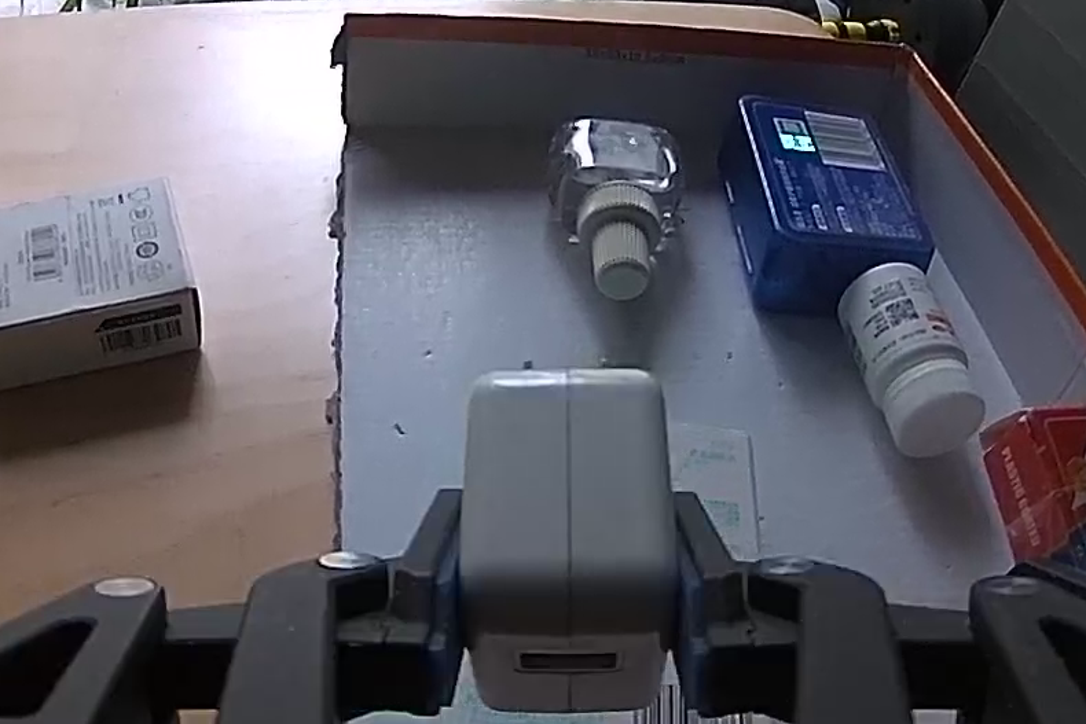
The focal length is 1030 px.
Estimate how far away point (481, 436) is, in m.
0.13
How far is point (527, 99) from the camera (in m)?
0.38
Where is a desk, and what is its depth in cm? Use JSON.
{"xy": [24, 514], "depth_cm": 24.1}
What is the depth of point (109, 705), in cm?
7.3
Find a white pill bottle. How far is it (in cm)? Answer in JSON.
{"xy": [910, 356], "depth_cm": 28.6}
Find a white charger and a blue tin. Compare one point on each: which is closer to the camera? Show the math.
White charger: at (567, 500), depth ≈ 12.2 cm
Blue tin: at (814, 198), depth ≈ 33.1 cm
Compare the depths: 12.2 < 33.1
Closer to the camera: white charger
